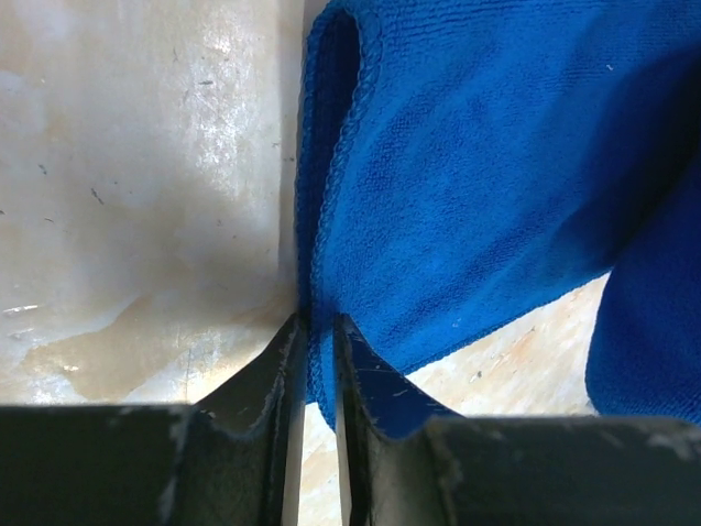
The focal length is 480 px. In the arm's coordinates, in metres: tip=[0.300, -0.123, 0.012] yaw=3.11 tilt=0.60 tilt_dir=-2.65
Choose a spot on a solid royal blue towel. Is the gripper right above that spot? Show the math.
Solid royal blue towel: at (503, 112)
Where the gripper would land: (318, 325)
Offset right in the image ≈ 0.061 m
Offset up in the image ≈ 0.059 m
Image right, in the arm's axes = (cos(yaw), sin(yaw)) = (cos(3.11), sin(3.11)) = (-1.000, 0.032)
Image up, in the arm's axes = (-sin(yaw), cos(yaw)) = (-0.032, -1.000)
Move = offset right * image right + offset up * image up = 0.061 * (-1.000, 0.032) + 0.059 * (-0.032, -1.000) = (-0.063, -0.057) m
Goal = tip + move = (0.300, -0.123) + (-0.063, -0.057) = (0.237, -0.180) m
Length of the move = sqrt((-0.063)^2 + (-0.057)^2) = 0.085 m
Lined up (within 0.02 m)? 0.085 >= 0.02, so no
